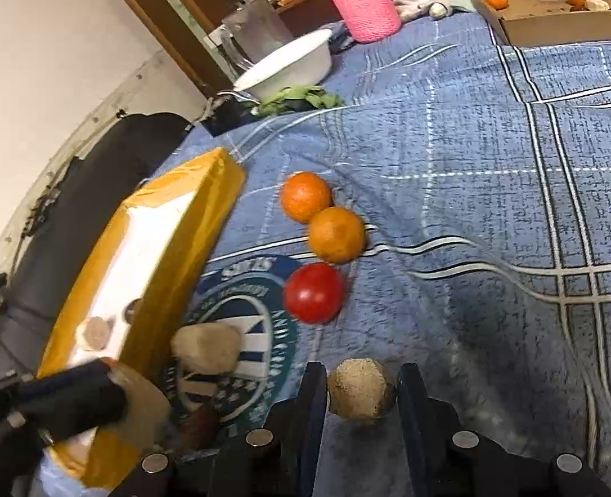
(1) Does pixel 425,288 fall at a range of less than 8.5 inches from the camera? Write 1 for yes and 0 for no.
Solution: 1
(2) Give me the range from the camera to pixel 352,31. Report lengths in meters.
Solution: Around 0.436 meters.
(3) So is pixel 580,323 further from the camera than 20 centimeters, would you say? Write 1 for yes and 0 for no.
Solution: 0
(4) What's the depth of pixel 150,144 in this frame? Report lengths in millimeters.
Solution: Its depth is about 1163 millimeters.
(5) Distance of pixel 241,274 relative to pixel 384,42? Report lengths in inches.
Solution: approx 14.8 inches
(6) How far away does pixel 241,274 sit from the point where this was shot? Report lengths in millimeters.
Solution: The camera is 248 millimeters from pixel 241,274.
